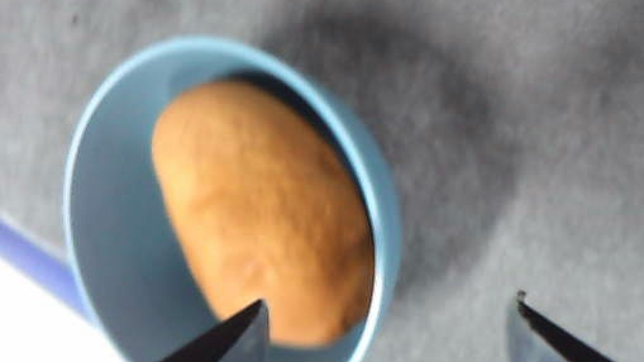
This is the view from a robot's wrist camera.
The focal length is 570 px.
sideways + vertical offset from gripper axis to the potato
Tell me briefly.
About 3.7 cm left and 0.9 cm up.
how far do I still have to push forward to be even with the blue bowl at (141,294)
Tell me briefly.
7.0 cm.
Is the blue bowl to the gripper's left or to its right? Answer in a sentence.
I'd say left.
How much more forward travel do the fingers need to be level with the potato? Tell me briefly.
Roughly 3.8 cm ahead of the tips.
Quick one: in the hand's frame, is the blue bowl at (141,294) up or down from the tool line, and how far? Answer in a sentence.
You'd move 3.6 cm down.
